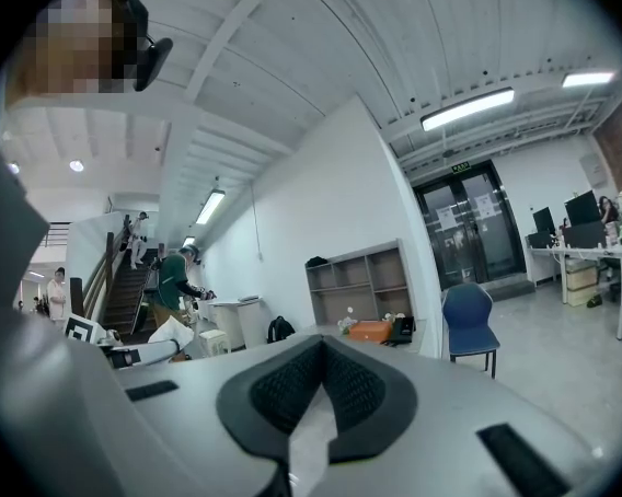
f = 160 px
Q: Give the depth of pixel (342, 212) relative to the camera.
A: 4.5 ft.
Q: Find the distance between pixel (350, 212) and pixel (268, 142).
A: 3.9 ft.
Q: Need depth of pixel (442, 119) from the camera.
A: 3.4 ft.
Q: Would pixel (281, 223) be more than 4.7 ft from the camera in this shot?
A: Yes.
